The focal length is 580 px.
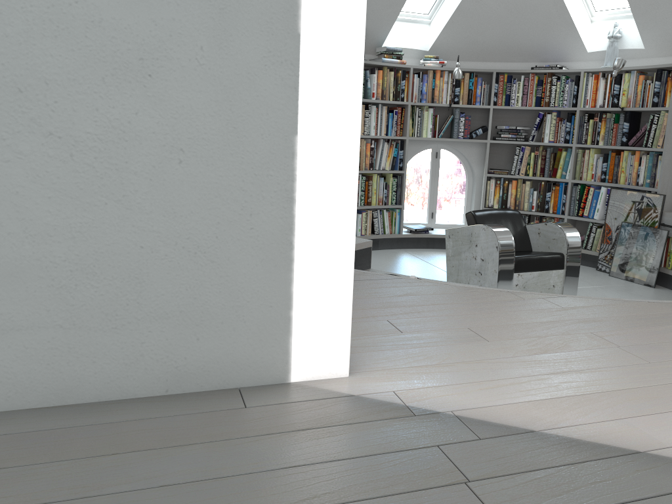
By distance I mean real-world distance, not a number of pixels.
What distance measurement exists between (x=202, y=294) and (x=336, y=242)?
356mm

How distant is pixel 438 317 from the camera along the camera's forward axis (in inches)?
81.9

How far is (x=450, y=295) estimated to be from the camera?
7.78 ft

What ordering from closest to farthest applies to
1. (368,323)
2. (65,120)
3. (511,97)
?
(65,120) → (368,323) → (511,97)

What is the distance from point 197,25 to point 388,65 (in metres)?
5.22

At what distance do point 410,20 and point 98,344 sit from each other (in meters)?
5.90

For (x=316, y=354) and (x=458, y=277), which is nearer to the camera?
(x=316, y=354)

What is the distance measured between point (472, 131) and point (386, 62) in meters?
1.32

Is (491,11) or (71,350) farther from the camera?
(491,11)

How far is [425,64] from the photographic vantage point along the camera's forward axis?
6.44m

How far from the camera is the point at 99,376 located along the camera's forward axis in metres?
1.35

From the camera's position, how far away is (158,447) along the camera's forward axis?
1182 millimetres

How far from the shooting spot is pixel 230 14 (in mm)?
1296

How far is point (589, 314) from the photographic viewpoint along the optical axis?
7.20ft

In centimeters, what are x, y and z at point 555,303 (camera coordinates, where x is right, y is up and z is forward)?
(88, -28, 232)

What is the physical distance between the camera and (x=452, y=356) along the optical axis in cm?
173

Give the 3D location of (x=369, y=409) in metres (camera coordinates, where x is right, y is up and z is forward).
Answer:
(0.08, -0.42, 1.38)

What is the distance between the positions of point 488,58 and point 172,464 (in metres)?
6.43

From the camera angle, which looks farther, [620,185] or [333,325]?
[620,185]

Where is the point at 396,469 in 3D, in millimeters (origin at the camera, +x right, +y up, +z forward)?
(118, -460, 1140)

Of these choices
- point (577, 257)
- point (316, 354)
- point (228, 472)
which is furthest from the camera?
point (577, 257)

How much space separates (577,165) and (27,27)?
600cm

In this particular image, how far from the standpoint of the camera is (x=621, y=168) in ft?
19.4
